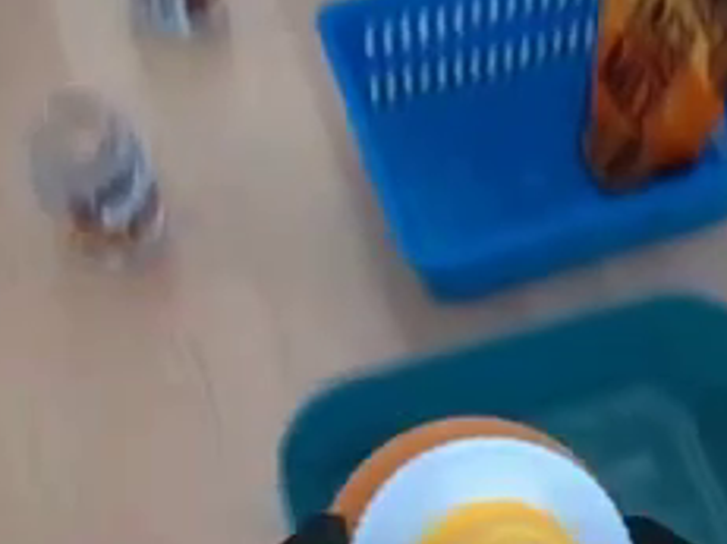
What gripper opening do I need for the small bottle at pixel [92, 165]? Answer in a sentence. From the image, the width of the small bottle at pixel [92, 165] is estimated at 3.9 cm.
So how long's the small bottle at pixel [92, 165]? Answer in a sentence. The overall length of the small bottle at pixel [92, 165] works out to 6.2 cm.
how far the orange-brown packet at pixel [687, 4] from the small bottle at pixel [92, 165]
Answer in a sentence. Measured point to point, the orange-brown packet at pixel [687, 4] and the small bottle at pixel [92, 165] are 20.0 cm apart.
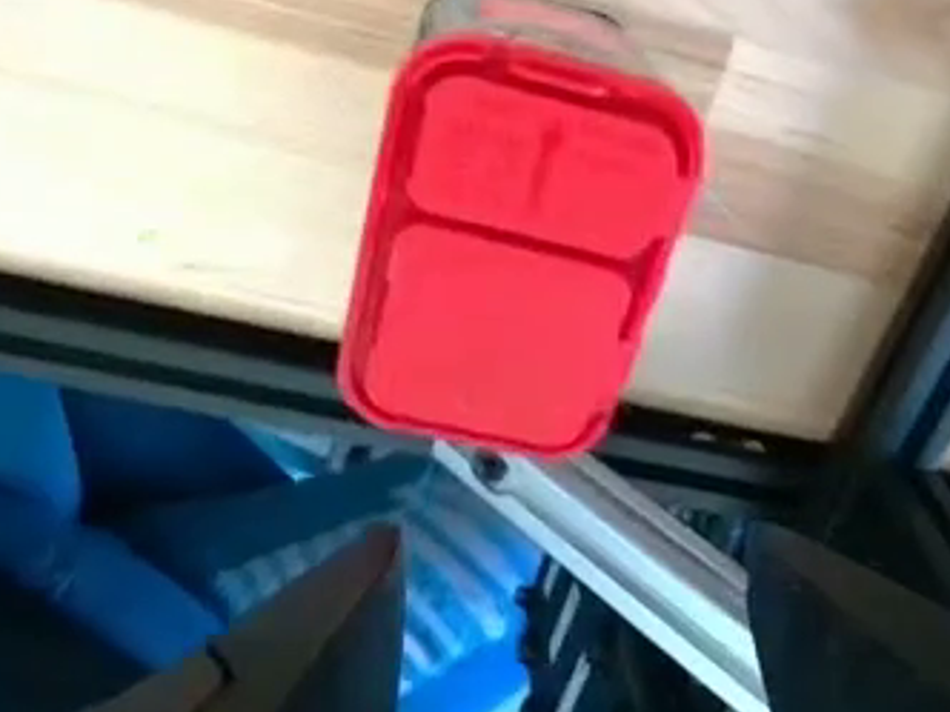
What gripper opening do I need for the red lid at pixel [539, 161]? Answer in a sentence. From the image, the width of the red lid at pixel [539, 161] is estimated at 4.7 cm.
